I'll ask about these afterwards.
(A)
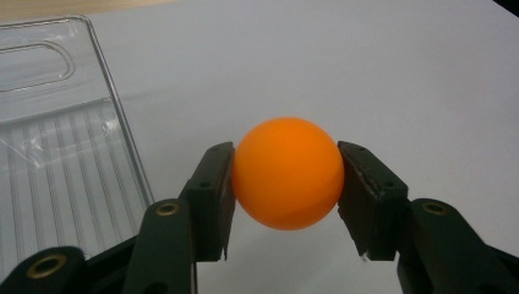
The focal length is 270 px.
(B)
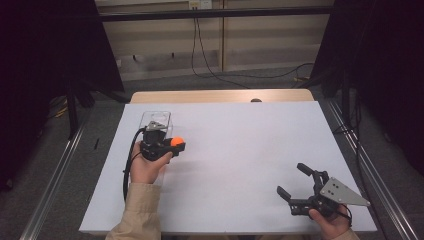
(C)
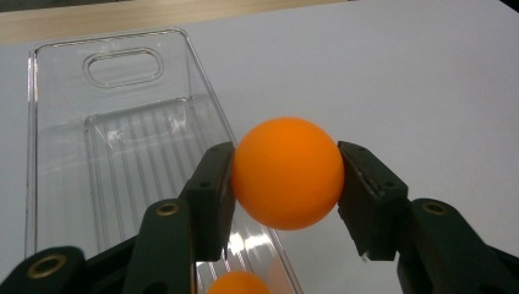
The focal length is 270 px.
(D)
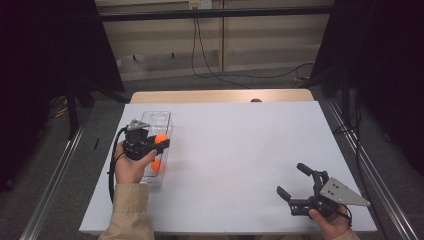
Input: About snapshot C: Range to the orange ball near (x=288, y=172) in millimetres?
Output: 70
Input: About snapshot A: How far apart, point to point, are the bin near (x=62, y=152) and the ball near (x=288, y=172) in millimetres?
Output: 192
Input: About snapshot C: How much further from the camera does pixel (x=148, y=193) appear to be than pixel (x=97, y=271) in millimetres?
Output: 143
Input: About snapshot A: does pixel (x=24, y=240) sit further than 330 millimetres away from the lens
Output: No.
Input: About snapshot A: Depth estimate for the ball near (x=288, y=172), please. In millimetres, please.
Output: 73
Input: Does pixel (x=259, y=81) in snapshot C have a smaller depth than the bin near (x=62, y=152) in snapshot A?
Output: No.
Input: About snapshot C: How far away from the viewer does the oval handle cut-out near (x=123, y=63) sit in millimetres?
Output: 210
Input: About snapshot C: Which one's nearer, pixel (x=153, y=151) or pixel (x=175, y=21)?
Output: pixel (x=153, y=151)
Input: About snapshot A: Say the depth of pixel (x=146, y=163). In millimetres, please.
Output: 199
